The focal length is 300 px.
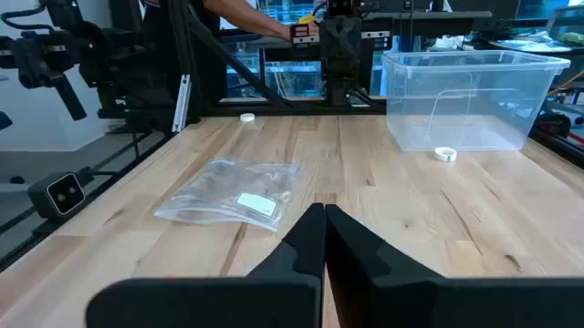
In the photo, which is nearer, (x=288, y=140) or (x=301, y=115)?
(x=288, y=140)

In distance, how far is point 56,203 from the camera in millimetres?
368

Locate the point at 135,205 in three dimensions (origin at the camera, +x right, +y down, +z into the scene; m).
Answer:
(-0.220, 0.055, 0.403)

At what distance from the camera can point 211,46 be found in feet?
2.244

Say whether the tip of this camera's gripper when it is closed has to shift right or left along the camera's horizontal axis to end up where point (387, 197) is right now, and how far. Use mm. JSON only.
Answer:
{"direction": "right", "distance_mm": 113}

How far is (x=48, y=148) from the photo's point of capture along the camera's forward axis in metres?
2.572

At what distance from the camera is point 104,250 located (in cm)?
32.5

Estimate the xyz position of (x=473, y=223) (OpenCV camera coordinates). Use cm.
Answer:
(20.7, 6.8, 34.1)

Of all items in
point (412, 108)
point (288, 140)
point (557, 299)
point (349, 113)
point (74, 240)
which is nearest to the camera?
point (557, 299)

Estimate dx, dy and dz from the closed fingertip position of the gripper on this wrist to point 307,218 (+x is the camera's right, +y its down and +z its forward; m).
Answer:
(-0.007, -0.002, -0.018)

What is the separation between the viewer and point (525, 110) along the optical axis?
0.470 m

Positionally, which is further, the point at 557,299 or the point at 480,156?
the point at 480,156

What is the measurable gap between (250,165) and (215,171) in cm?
5.8

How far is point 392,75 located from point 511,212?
0.296 meters

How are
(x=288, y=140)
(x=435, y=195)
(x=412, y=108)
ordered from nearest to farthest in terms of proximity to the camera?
(x=435, y=195), (x=412, y=108), (x=288, y=140)

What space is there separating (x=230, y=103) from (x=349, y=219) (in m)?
0.749

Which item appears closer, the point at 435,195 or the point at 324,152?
the point at 435,195

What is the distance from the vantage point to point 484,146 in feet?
1.685

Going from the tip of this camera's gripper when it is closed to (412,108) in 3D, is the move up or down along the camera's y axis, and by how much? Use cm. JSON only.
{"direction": "up", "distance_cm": 11.3}

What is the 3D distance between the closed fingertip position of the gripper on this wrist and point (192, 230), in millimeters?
282

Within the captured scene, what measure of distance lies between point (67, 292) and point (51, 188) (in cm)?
16.0

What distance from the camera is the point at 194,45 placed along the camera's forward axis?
702 millimetres

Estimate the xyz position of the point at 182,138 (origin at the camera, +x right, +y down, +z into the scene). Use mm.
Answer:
(-241, -56, 624)

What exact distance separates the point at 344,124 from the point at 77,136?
2864 millimetres

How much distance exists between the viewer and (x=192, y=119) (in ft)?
2.377

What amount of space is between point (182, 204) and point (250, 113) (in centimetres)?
39.4

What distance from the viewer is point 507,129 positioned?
0.493 m
